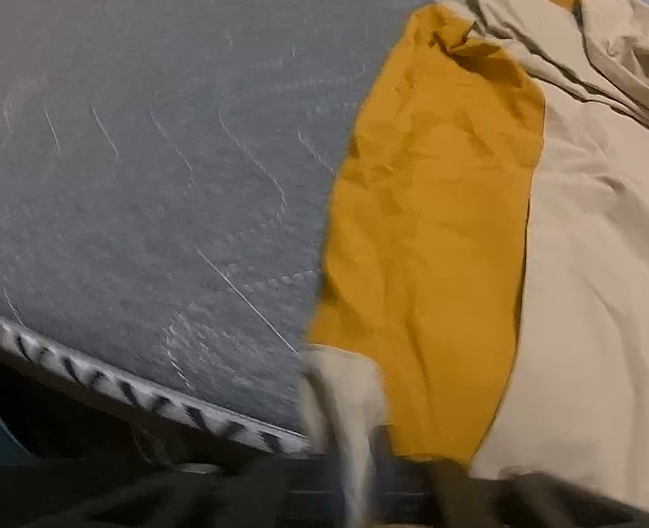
Where in the image can you see the grey mattress? If something is missing from the image, reply 'null'. -> 125,146
hey which is further back, pixel 198,399 or pixel 434,38
Answer in a sentence. -> Pixel 434,38 is the more distant one.
Of the two, pixel 158,301 and pixel 161,64, which one is farther back? Answer in a sentence. -> I think pixel 161,64.
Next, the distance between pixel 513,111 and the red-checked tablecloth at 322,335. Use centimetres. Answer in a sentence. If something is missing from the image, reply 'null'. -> null
